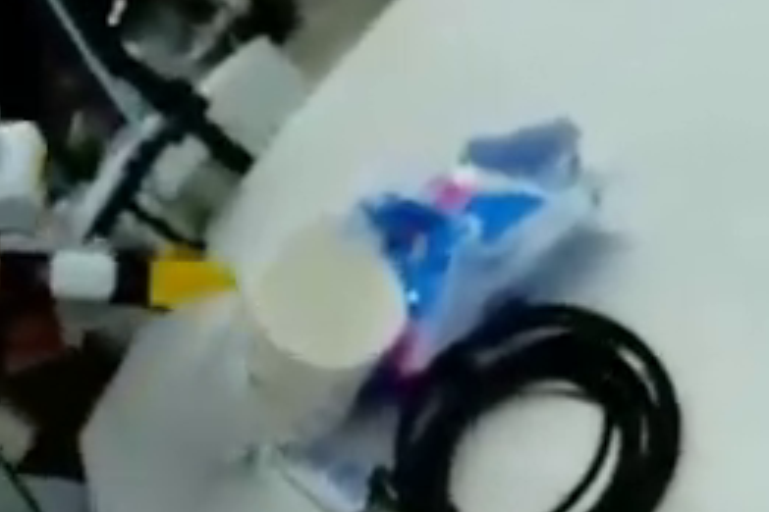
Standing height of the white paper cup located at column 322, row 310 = 3.6 inches.
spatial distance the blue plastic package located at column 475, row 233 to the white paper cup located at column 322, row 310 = 2.6 inches.
